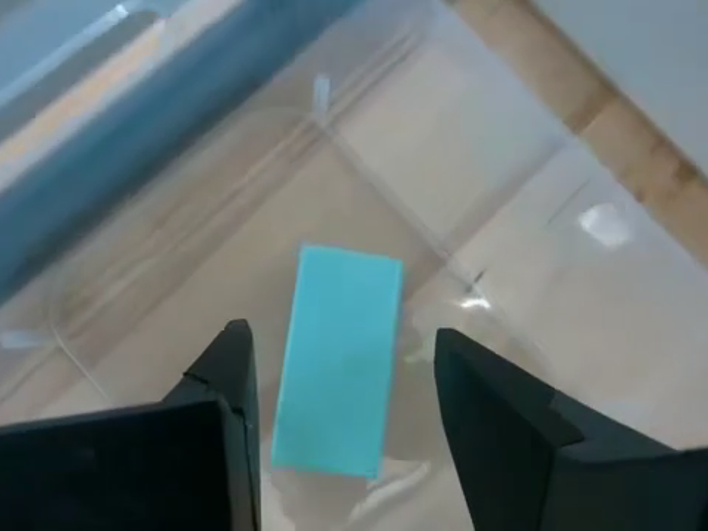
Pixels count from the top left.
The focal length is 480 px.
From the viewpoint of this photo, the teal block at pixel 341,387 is 0.129 meters away.
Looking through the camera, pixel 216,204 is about 0.169 meters away.
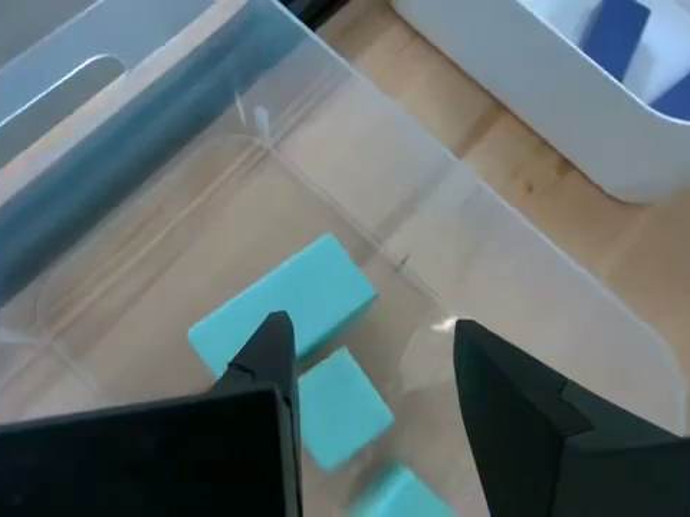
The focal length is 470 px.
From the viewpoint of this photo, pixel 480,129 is 0.222 meters away.
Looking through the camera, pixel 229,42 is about 0.187 meters away.
